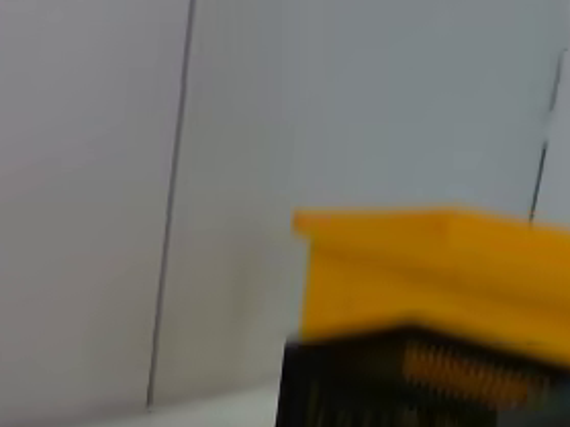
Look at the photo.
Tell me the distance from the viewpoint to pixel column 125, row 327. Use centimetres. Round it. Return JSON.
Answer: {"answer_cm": 64}
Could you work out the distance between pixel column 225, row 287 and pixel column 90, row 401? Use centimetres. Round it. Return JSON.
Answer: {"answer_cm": 11}
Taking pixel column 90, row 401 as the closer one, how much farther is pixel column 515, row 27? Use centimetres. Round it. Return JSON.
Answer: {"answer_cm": 27}
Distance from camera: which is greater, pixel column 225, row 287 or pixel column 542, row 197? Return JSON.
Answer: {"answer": "pixel column 542, row 197"}
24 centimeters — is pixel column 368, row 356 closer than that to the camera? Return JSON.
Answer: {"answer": false}
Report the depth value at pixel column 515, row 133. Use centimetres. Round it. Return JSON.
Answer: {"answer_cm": 93}
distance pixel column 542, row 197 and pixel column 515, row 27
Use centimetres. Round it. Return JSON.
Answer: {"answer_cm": 14}
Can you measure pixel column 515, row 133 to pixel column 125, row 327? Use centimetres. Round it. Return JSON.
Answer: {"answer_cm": 40}
